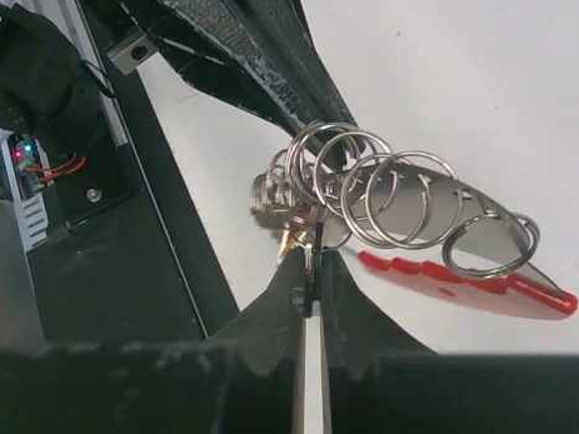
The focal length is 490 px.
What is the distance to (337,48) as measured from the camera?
1.720 feet

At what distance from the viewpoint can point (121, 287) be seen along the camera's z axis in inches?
17.73

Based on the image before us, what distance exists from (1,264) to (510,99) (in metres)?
0.52

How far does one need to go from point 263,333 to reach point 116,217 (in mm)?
429

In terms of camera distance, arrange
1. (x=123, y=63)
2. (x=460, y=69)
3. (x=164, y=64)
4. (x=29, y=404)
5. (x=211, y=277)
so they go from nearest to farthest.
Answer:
(x=29, y=404), (x=123, y=63), (x=211, y=277), (x=460, y=69), (x=164, y=64)

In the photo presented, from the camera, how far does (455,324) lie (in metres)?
0.39

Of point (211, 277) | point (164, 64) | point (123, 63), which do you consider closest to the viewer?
point (123, 63)

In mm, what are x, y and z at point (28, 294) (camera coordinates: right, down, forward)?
(-240, 71, 464)

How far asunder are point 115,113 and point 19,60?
146 mm

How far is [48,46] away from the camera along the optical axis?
410 millimetres

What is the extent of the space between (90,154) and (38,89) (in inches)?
4.33

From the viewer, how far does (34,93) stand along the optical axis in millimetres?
406

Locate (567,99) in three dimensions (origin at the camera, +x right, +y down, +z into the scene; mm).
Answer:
(270, -114, 453)

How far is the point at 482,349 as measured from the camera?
380 mm

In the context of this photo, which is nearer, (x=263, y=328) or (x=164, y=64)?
(x=263, y=328)

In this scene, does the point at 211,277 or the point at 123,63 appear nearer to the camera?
the point at 123,63

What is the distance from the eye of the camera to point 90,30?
59.7 cm

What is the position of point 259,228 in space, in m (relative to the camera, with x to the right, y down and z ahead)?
(-0.027, 0.010, 0.455)

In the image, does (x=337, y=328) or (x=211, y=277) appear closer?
(x=337, y=328)

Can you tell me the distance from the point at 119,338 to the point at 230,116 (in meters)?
0.24

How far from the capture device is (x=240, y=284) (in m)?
0.44

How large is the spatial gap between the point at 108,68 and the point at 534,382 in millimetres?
610

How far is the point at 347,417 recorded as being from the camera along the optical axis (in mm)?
48
